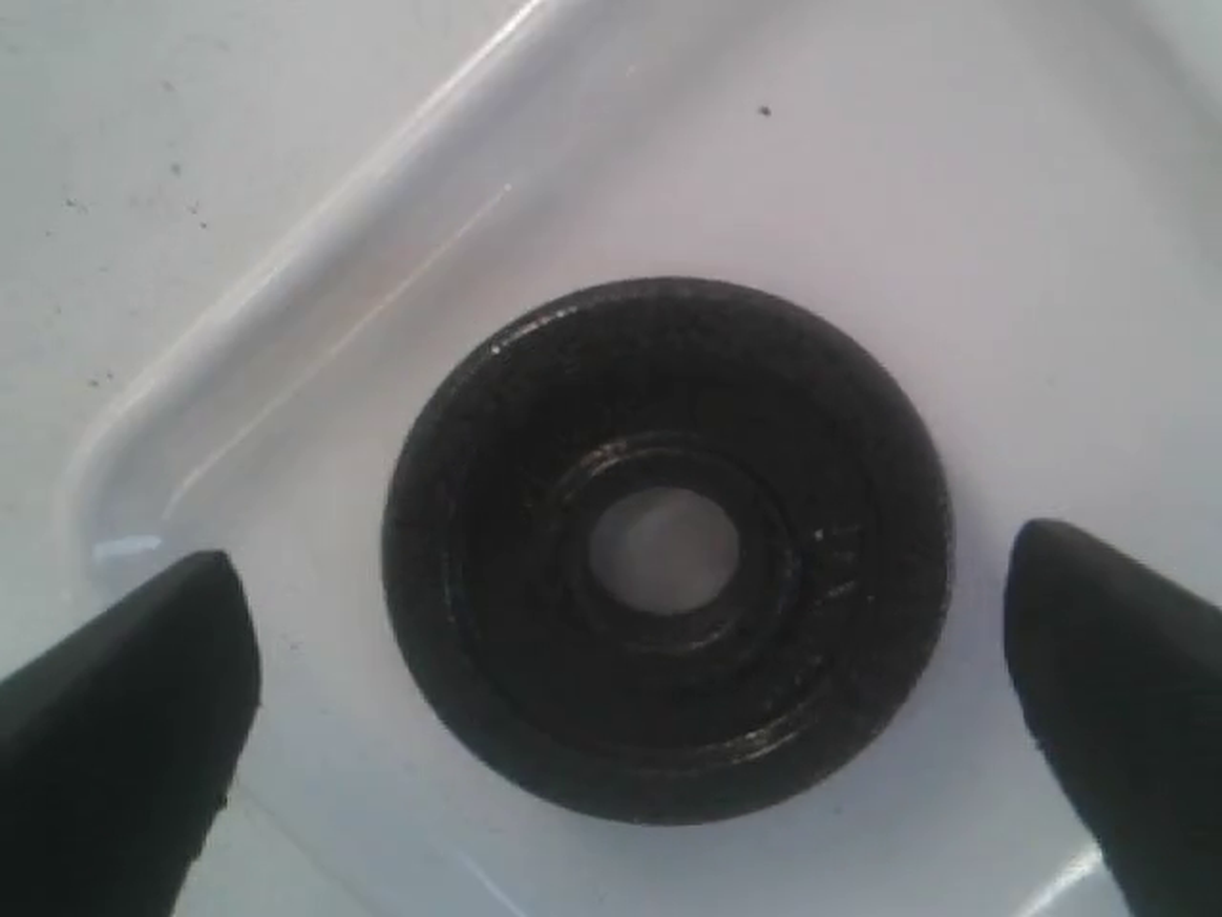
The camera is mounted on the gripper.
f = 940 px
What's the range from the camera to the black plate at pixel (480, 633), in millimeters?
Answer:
It's 150 millimeters away.
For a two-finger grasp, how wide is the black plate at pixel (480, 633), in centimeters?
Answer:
About 8.9 centimeters.
